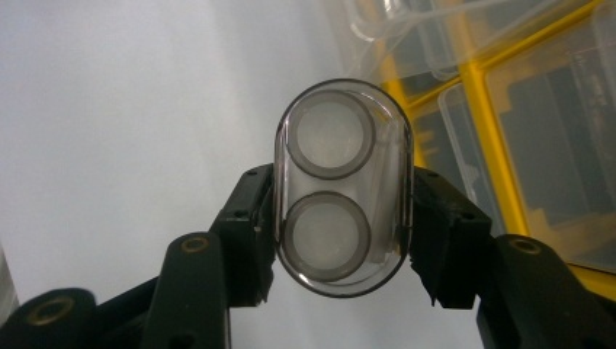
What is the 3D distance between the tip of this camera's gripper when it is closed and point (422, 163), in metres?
0.193

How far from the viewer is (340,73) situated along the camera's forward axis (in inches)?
11.85

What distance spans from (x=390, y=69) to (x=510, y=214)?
157 millimetres

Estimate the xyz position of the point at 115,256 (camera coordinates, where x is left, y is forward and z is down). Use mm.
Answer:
(159, 260, 68)

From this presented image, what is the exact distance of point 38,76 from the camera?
0.258 m

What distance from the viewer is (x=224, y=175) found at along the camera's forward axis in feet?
0.912

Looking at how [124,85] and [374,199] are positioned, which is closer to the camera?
[374,199]

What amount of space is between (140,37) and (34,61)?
8.5 cm

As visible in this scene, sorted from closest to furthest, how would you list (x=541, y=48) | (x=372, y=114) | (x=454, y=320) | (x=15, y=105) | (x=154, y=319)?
(x=154, y=319) → (x=372, y=114) → (x=541, y=48) → (x=15, y=105) → (x=454, y=320)

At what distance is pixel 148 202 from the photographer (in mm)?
266

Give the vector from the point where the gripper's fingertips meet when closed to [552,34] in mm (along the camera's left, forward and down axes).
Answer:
(-104, 32, -71)

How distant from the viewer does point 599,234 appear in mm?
154

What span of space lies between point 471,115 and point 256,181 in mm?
164

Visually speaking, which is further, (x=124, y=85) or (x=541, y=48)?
(x=124, y=85)

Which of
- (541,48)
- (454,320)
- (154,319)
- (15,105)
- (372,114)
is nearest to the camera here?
(154,319)

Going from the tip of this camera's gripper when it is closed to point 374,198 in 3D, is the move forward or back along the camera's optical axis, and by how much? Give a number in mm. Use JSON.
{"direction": "back", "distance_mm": 34}

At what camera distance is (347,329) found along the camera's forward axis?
11.34 inches

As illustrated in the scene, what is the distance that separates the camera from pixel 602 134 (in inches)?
5.43

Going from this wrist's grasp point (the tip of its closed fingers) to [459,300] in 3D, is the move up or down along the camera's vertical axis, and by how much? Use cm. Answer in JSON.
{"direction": "down", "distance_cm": 2.3}

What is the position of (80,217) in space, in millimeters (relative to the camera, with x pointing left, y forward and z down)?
(186, 257, 35)

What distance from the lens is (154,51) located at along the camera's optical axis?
0.901 ft

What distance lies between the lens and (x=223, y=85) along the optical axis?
0.282 m

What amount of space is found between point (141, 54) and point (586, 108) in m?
0.309

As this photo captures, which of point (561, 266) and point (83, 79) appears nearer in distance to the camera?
point (561, 266)

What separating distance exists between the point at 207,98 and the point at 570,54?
25.0 cm

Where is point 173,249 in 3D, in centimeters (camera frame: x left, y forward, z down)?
(2.8, 6.6, 1.6)
